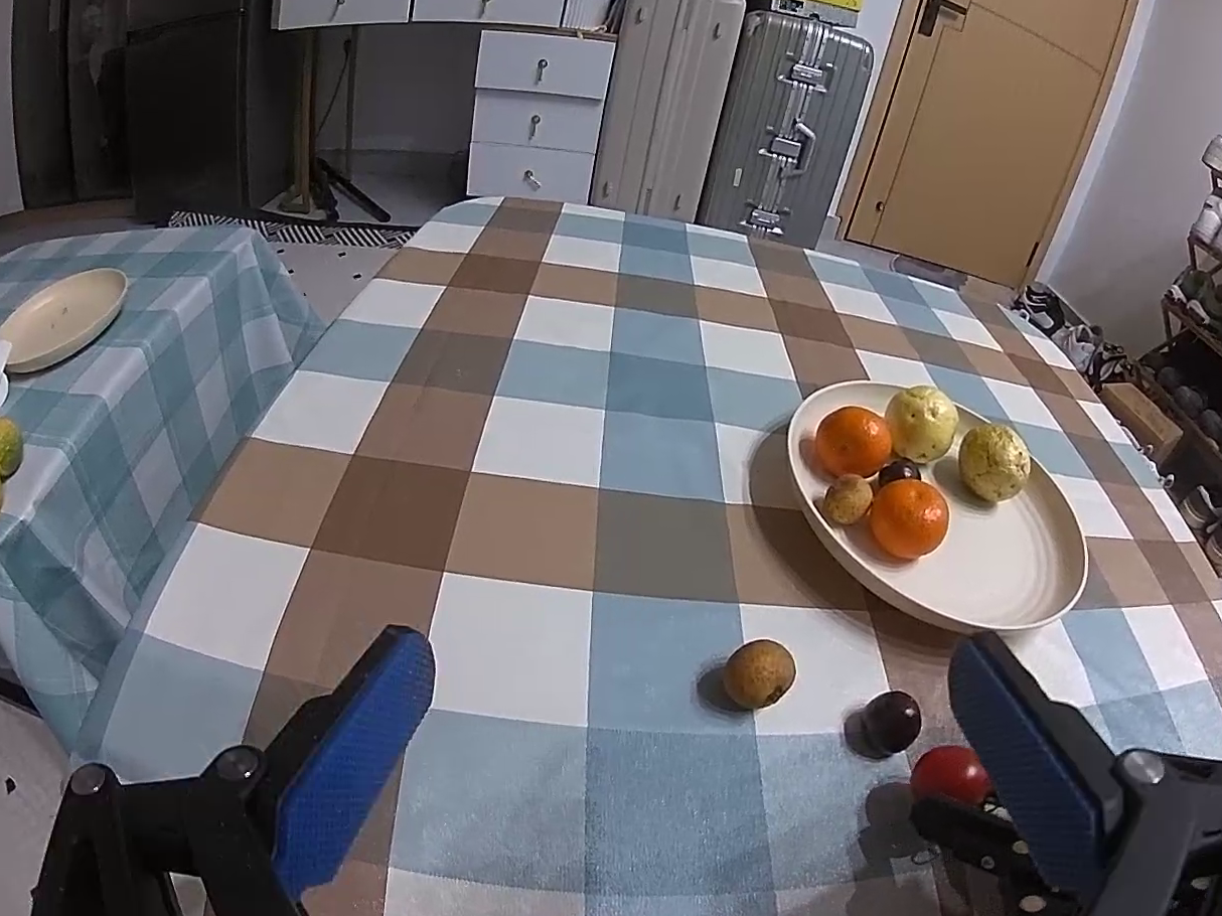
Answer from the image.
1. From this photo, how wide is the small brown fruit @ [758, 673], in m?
0.028
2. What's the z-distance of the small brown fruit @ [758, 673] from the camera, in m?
0.220
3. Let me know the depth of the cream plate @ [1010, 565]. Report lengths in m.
0.327
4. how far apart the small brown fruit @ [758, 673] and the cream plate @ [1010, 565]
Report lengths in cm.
19.6
